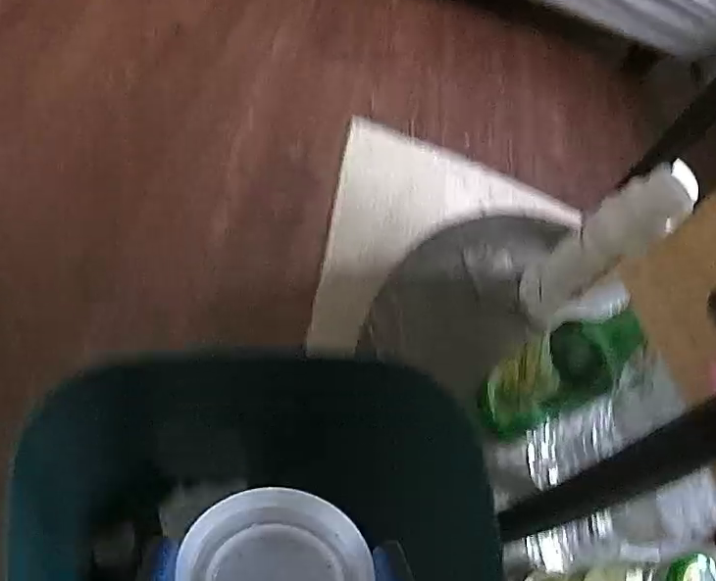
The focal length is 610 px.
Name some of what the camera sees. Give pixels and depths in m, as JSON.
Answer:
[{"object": "open dark teal trash bin", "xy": [54, 470], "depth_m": 0.261}]

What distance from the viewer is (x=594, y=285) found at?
478mm

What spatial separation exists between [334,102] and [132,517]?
60.3 centimetres

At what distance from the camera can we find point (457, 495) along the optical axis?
0.963ft

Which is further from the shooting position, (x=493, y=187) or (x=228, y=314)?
(x=493, y=187)

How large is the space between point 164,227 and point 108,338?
0.14 meters

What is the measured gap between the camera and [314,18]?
2.991 ft

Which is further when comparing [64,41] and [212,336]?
[64,41]

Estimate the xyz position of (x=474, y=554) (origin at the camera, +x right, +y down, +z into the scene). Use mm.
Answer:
(61, 128, 276)

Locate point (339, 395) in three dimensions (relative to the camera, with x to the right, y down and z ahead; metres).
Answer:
(-0.009, 0.055, 0.316)

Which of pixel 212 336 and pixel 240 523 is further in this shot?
pixel 212 336

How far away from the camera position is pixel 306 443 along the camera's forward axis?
378mm

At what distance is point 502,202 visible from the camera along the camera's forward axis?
0.82m

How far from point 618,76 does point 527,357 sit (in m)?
1.03

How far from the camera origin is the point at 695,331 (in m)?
0.26

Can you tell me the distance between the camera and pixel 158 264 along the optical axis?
59.9 cm

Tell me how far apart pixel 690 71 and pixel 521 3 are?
0.61 m

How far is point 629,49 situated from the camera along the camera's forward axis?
4.143 feet
